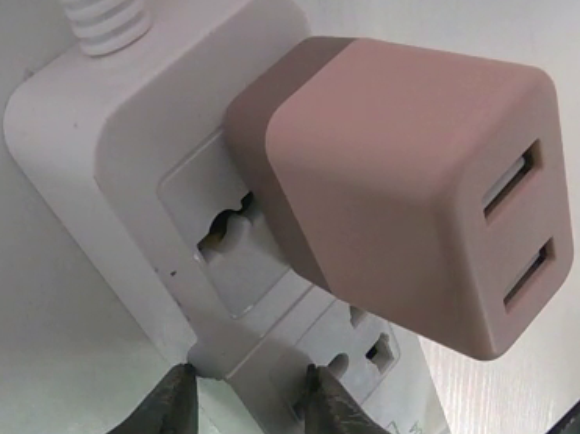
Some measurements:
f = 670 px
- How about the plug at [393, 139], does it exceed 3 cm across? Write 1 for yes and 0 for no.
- 1
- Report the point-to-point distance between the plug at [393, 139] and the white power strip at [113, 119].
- 3.9 cm
